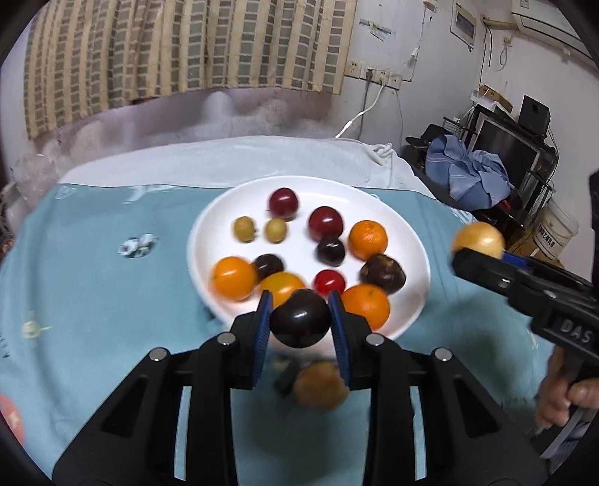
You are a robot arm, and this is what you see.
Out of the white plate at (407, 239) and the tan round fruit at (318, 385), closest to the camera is the tan round fruit.
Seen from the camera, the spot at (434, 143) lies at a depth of 866 millimeters.
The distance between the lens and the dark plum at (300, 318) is 99 millimeters.
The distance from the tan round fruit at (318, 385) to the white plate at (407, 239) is 203 millimeters.
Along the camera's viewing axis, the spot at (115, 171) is 353 millimeters out.
